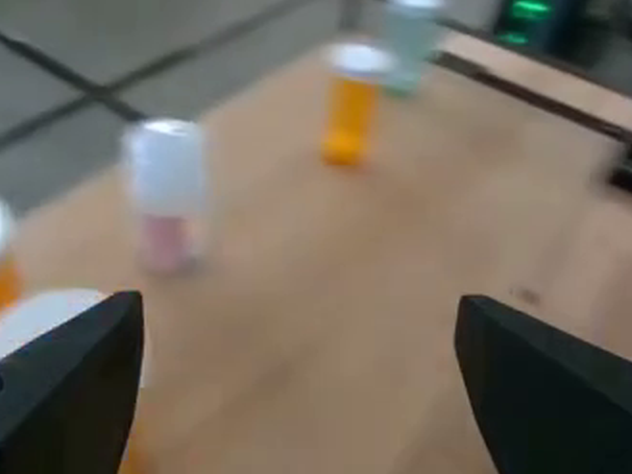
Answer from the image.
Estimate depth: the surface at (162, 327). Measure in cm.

Roughly 25.2 cm.

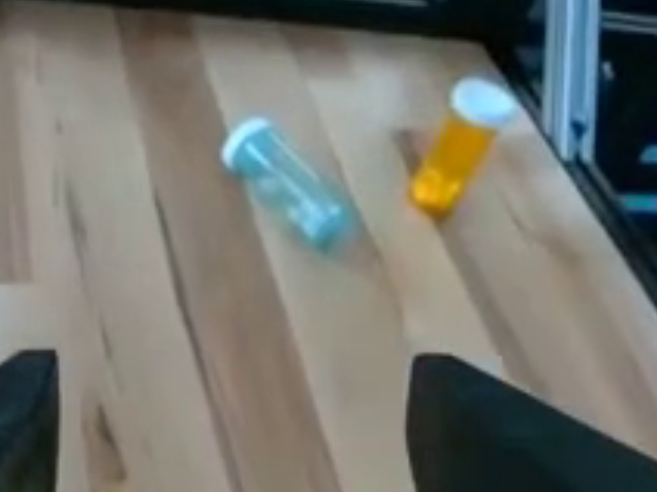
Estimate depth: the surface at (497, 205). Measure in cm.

Roughly 50.6 cm.

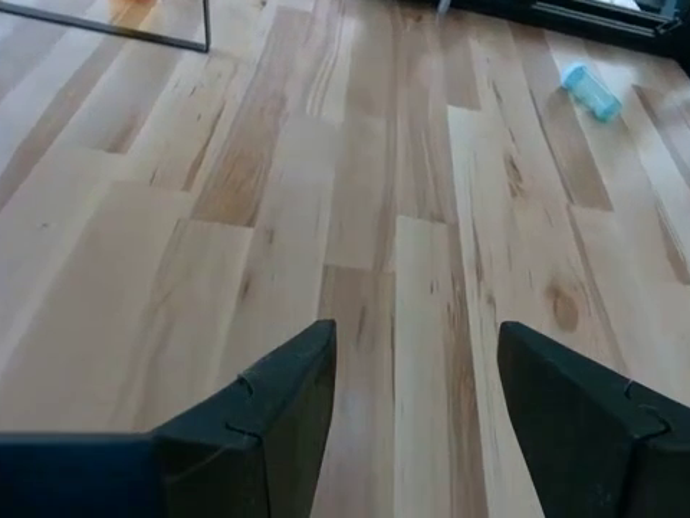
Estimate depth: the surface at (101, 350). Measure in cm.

Roughly 23.4 cm.

